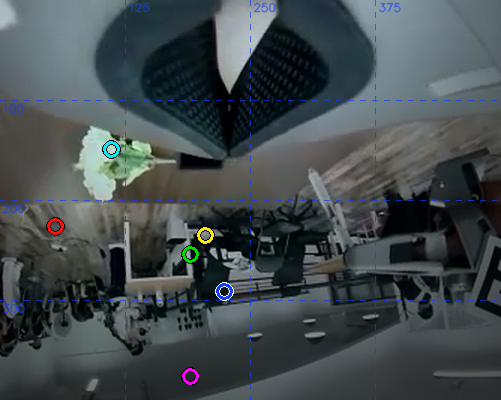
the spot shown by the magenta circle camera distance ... 4.0 m
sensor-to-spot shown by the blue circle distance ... 2.6 m
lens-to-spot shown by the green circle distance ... 2.6 m
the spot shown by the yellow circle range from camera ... 2.9 m
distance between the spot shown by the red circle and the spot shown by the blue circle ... 2.1 m
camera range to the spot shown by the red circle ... 2.0 m
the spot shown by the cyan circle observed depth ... 0.4 m
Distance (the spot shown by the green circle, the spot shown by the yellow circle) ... 0.4 m
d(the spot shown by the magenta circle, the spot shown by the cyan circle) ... 5.6 m
